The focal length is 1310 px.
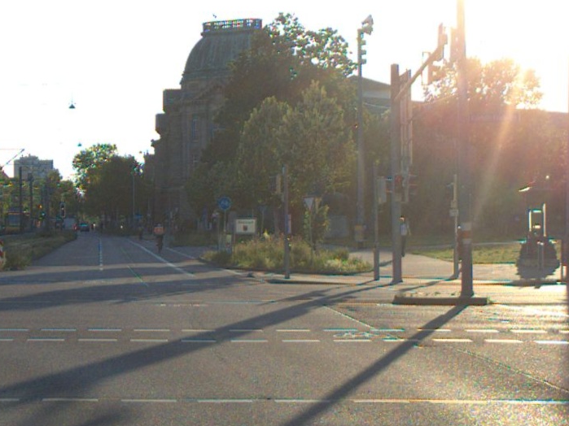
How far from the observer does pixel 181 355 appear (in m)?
15.9

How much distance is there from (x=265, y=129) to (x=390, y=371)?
55.6 meters

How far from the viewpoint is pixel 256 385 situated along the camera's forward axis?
1301 centimetres

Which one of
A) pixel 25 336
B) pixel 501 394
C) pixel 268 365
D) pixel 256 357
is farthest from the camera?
pixel 25 336

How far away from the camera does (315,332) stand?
63.4 ft

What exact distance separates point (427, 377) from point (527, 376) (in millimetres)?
1134

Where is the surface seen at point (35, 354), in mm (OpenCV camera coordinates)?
(-3053, 1651, 15902)

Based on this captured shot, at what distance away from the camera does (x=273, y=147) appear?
228 feet

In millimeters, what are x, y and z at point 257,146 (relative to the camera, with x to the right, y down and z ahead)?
(-1446, -3312, 69501)

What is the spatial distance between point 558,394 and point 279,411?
9.91 feet

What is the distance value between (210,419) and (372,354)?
6.00 metres

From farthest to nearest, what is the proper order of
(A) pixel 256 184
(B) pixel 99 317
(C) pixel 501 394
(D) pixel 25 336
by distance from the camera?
(A) pixel 256 184 > (B) pixel 99 317 > (D) pixel 25 336 > (C) pixel 501 394

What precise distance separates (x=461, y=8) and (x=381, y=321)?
859 centimetres

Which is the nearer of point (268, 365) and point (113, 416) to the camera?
point (113, 416)

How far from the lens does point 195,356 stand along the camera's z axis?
51.7 feet

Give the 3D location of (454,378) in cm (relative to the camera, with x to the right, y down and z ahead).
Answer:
(174, 163, 1380)

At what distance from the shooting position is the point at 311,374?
556 inches

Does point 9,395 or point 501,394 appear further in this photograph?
point 501,394

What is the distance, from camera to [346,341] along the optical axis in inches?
706

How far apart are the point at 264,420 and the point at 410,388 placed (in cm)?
260

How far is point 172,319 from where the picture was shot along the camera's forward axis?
21.8m

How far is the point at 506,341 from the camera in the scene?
18.4 meters

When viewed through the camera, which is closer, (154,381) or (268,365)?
(154,381)
